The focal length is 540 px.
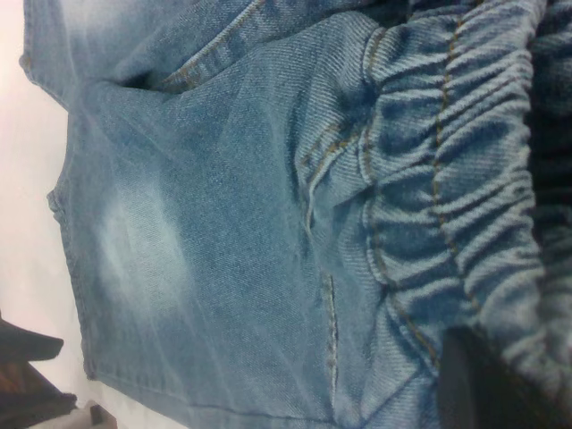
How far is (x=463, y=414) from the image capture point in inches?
3.67

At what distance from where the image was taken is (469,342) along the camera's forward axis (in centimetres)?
11.3

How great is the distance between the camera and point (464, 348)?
4.37 inches

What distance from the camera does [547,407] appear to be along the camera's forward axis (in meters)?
0.101

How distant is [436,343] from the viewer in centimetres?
12.2

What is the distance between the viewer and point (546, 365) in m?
0.104

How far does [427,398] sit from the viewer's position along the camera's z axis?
12.9 centimetres

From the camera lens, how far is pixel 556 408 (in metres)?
0.099

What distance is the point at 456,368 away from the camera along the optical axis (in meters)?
0.107
